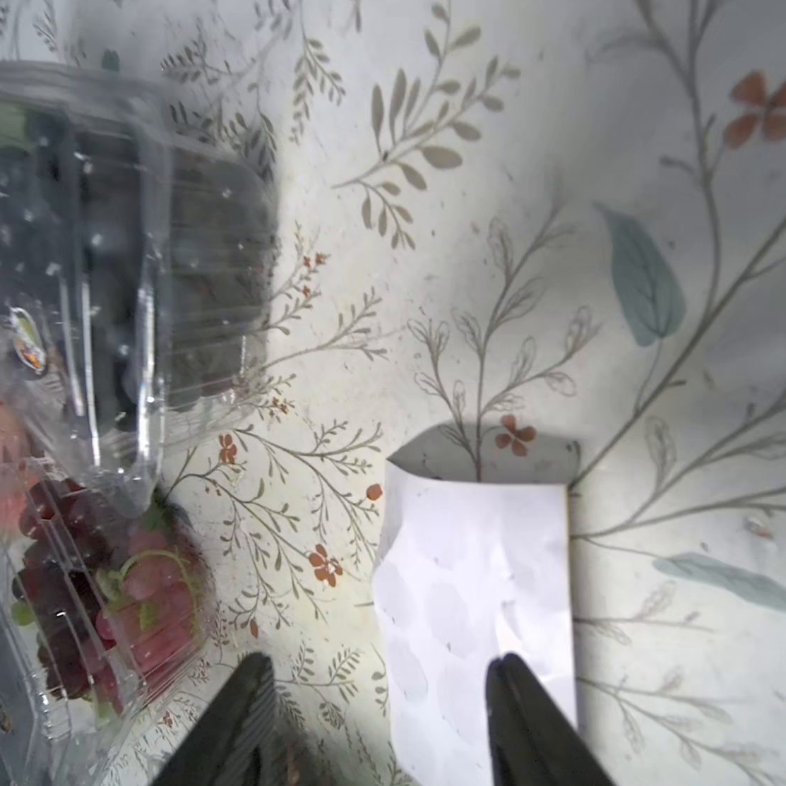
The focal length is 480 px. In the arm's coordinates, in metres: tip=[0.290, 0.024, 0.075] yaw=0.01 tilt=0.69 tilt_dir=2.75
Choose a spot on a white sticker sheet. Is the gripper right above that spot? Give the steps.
White sticker sheet: pixel (471, 580)
Going straight down, the gripper lands at: (508, 561)
Gap right in the image ≈ -0.011 m
Gap up in the image ≈ -0.010 m
Image right, in the arm's axes = (cos(yaw), sin(yaw)) = (cos(0.01), sin(0.01)) = (1.000, 0.010)
Image up, in the arm's axes = (-sin(yaw), cos(yaw)) = (-0.010, 1.000)
Move = gap right · image right + gap up · image up = -0.011 · (1.000, 0.010) + (-0.010) · (-0.010, 1.000) = (-0.011, -0.010) m
Goal = tip + move = (0.290, 0.024) + (-0.011, -0.010) = (0.279, 0.014) m
Length of the move = √((-0.011)² + (-0.010)²) = 0.015 m
Lined up (within 0.02 m)? 0.015 < 0.02, so yes
